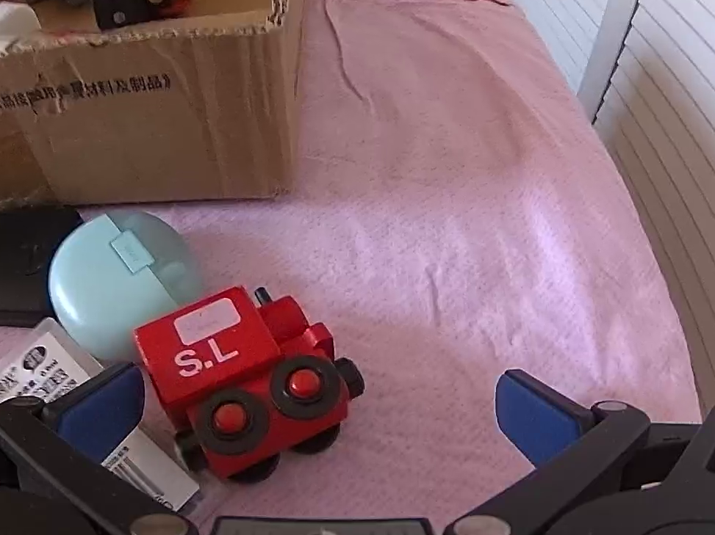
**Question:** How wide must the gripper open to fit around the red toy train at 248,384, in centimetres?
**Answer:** 4.9 cm.

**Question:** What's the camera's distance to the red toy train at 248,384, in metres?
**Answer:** 0.142 m.

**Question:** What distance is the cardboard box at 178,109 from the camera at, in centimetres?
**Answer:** 17.3 cm.

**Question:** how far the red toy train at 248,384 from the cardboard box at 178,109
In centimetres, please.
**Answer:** 9.2 cm.

